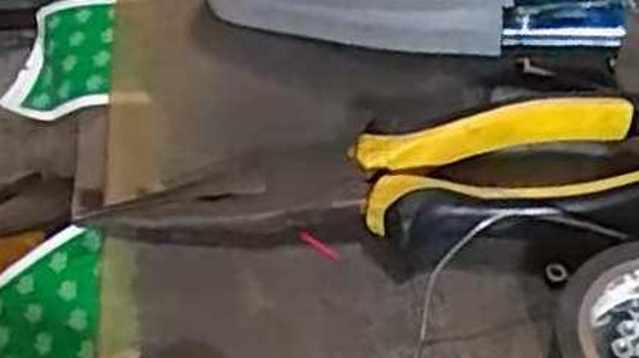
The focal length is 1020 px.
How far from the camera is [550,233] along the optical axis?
1.091ft

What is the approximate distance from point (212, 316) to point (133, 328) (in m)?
0.024

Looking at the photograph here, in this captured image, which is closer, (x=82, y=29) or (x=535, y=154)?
(x=535, y=154)

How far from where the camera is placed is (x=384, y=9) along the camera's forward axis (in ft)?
1.227

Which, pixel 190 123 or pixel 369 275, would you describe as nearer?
pixel 369 275

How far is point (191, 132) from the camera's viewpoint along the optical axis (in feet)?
1.195

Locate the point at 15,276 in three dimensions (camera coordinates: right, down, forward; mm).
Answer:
(-100, 32, 344)

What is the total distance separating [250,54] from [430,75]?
7.0 cm

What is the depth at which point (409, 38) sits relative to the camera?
0.383 meters

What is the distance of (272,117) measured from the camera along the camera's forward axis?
1.215ft

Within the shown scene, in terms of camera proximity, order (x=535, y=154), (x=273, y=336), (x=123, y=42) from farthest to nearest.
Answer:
(x=123, y=42)
(x=535, y=154)
(x=273, y=336)

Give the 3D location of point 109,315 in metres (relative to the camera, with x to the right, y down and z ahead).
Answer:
(-0.064, 0.042, 0.316)

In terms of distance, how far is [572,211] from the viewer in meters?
0.326

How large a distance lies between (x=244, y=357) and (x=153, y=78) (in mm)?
124

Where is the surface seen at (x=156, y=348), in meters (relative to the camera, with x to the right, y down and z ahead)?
(-0.049, 0.051, 0.310)

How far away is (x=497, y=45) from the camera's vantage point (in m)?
0.380

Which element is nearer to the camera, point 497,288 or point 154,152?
point 497,288

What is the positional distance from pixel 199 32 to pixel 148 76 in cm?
3.2

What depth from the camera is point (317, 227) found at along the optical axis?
33.6 cm

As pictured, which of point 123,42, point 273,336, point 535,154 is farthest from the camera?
point 123,42

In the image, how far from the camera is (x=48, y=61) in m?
0.415

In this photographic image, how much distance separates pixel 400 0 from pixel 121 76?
0.109 meters
